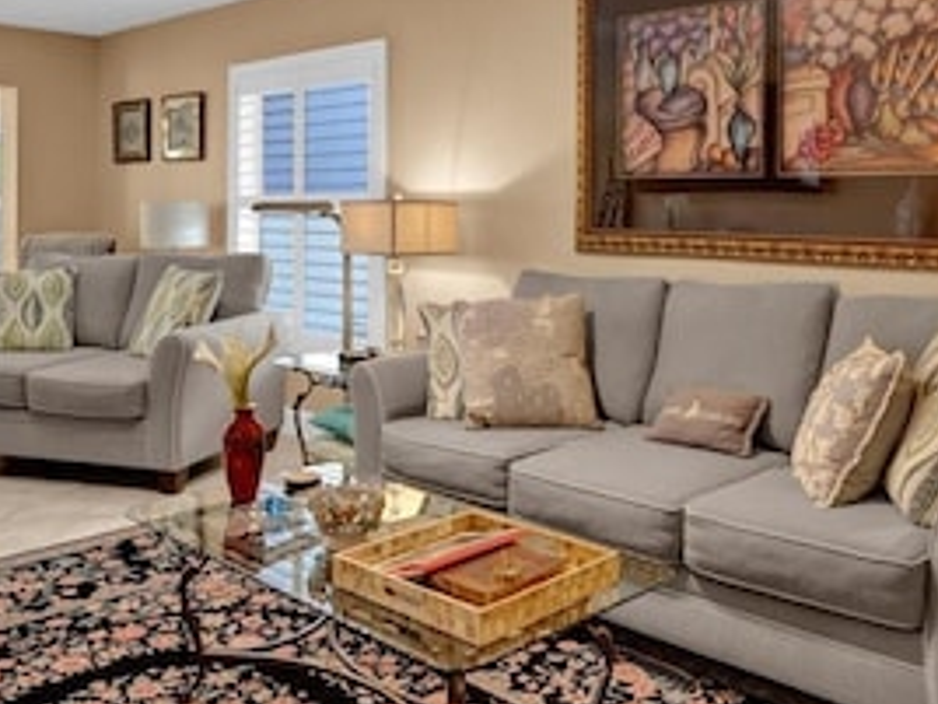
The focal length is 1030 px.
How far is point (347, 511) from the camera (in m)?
2.508
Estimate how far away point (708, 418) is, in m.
3.127
